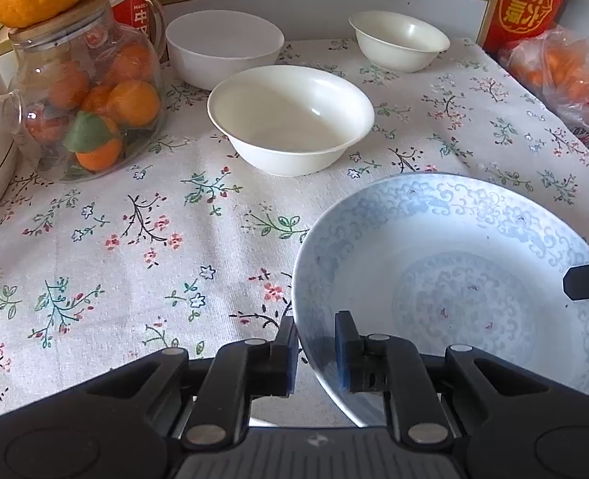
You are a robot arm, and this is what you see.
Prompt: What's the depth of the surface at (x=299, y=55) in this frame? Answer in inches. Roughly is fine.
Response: 15 inches

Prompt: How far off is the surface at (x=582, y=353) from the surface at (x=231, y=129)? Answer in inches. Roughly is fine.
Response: 10 inches

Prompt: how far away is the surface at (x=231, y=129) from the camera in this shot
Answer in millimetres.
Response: 257 millimetres

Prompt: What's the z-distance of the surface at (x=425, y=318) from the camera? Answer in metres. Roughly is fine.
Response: 0.18 metres

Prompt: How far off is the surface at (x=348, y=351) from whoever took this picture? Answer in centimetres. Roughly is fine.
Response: 11 centimetres

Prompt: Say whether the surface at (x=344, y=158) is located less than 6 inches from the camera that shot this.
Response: no

